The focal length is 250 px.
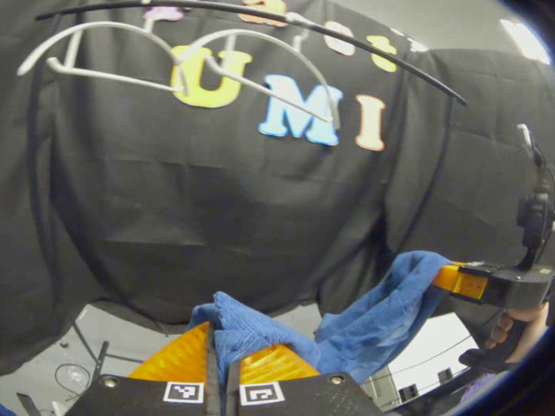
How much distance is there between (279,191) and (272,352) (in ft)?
3.011

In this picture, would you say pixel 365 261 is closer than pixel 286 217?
No

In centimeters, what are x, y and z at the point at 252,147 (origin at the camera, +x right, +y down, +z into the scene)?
(-9.7, -28.1, 99.0)

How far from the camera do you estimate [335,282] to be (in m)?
1.362

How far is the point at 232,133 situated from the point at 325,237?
2.252 ft

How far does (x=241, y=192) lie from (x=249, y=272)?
17.70 inches

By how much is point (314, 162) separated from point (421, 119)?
0.651 meters

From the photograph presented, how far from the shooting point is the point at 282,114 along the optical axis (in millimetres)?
956

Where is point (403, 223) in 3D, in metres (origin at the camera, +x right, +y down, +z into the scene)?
(0.702, 0.101, 1.245)

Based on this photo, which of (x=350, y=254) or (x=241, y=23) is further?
(x=350, y=254)

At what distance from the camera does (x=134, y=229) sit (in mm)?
960

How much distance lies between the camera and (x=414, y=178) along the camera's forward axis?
1133 millimetres

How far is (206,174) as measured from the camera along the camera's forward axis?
0.936 meters

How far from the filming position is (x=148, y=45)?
2.485 feet

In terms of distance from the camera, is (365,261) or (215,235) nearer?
(215,235)

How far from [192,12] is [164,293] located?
5.242 feet

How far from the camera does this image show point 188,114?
88.3 cm

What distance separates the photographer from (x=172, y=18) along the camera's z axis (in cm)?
73.8

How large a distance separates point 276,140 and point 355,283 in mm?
1068

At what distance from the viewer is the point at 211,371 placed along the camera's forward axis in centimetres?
8.1

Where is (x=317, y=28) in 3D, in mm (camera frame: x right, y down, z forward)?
(101, -372, 345)
